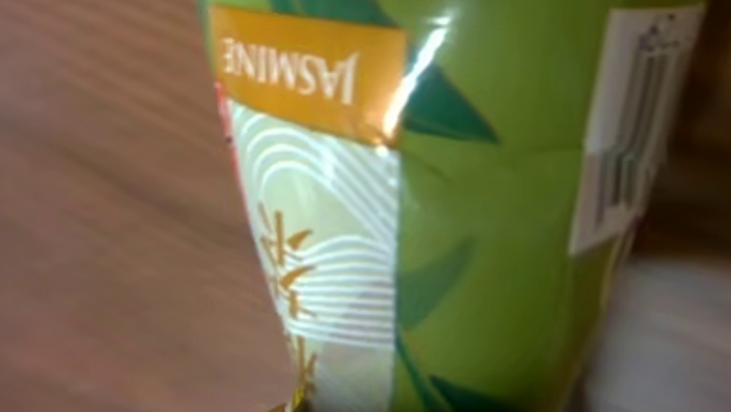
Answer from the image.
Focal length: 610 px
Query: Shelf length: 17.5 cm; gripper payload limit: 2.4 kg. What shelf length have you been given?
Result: 17.5 cm
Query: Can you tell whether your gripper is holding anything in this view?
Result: No, your gripper's fingers can't be clearly made out here, so a grip can't be confirmed.
Query: Compare the spot at pixel (152, 165) with the white barcode label @ (636, 124): which one is closer to the camera?
Result: the white barcode label @ (636, 124)
Query: The spot at pixel (700, 281) — depth? Answer in millimetres.
Result: 97 mm
Query: Find the real distance, not the image one, between the white barcode label @ (636, 124) and the spot at pixel (152, 165). Answer in millimetres.
Result: 121 mm
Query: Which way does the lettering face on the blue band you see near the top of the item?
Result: The band is orange-gold rather than blue, and its lettering appears upside down.
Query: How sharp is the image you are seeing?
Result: It is rather blurry, especially in the background and around the edges.
Query: I wonder if the packet @ (465, 115) is further away from the camera than the spot at pixel (44, 186).
Result: no
